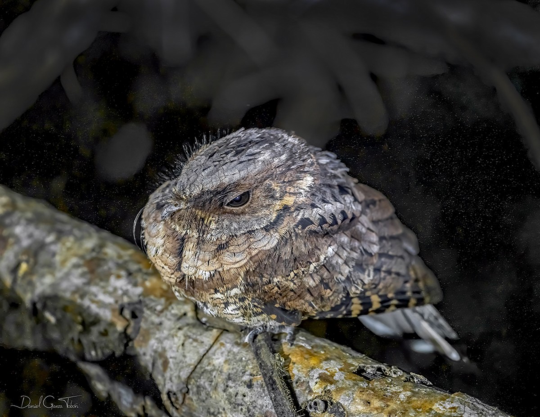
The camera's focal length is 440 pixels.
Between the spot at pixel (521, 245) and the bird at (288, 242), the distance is 11.2 cm.
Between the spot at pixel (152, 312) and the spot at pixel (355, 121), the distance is 14.8 cm.
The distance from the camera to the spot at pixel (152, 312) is 24.3 cm.
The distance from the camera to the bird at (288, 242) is 22.1 cm.
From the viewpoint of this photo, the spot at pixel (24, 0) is 23.5 cm away.
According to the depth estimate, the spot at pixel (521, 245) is 21.3 cm from the camera.
